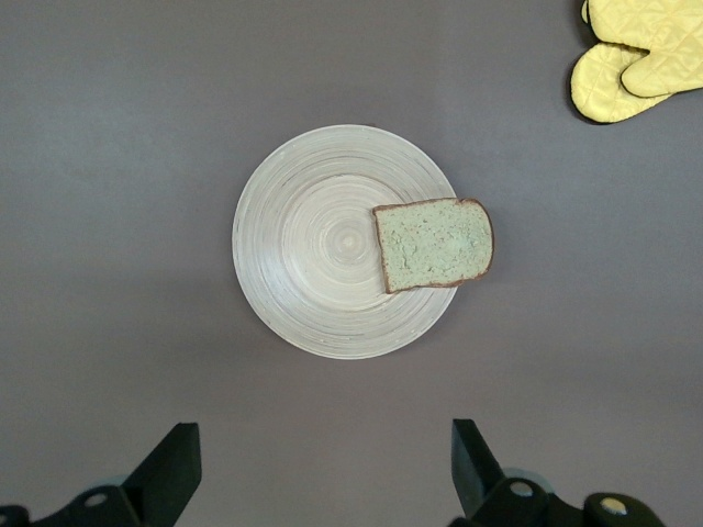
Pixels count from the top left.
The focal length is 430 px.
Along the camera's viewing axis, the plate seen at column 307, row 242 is 0.575m out.
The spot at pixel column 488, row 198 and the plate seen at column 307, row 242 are 0.251m apart.
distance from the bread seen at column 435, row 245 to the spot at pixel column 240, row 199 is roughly 0.270m
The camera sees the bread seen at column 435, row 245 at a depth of 0.530m.
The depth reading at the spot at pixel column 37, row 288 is 0.598m.
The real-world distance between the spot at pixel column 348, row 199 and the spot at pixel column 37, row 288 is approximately 0.459m.
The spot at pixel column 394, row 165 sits 0.542m from the camera.
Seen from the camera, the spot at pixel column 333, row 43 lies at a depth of 0.550m.
